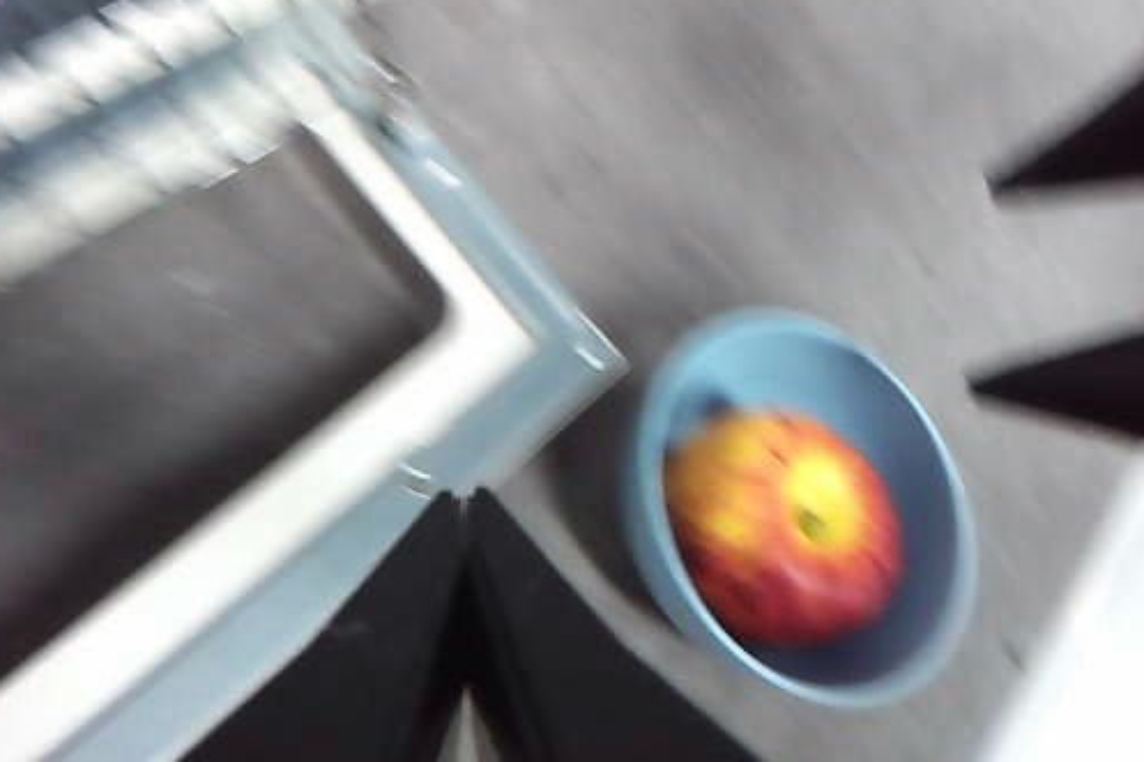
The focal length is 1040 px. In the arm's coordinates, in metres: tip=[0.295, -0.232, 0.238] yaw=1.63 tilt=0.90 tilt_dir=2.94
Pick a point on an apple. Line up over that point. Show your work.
Apple: pixel (783, 519)
Spot straight below the gripper: (241, 709)
Error right in the image ≈ 0.151 m
Error up in the image ≈ 0.052 m
Image right, in the arm's axes = (cos(yaw), sin(yaw)) = (cos(1.63), sin(1.63)) = (-0.059, 0.998)
Image up, in the arm's axes = (-sin(yaw), cos(yaw)) = (-0.998, -0.059)
Move = error right × image right + error up × image up = 0.151 × (-0.059, 0.998) + 0.052 × (-0.998, -0.059) = (-0.061, 0.148) m
Goal = tip + move = (0.295, -0.232) + (-0.061, 0.148) = (0.234, -0.084) m
Length of the move = √((-0.061)² + 0.148²) = 0.160 m
Lined up to begin with (within 0.02 m)? 0.160 ≥ 0.02, so no
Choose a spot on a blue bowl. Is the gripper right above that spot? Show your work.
Blue bowl: pixel (753, 357)
Spot straight below the gripper: (241, 709)
Error right in the image ≈ 0.163 m
Error up in the image ≈ 0.116 m
Image right, in the arm's axes = (cos(yaw), sin(yaw)) = (cos(1.63), sin(1.63)) = (-0.059, 0.998)
Image up, in the arm's axes = (-sin(yaw), cos(yaw)) = (-0.998, -0.059)
Move = error right × image right + error up × image up = 0.163 × (-0.059, 0.998) + 0.116 × (-0.998, -0.059) = (-0.125, 0.156) m
Goal = tip + move = (0.295, -0.232) + (-0.125, 0.156) = (0.170, -0.076) m
Length of the move = √((-0.125)² + 0.156²) = 0.200 m
Lined up (within 0.02 m)? 0.200 ≥ 0.02, so no
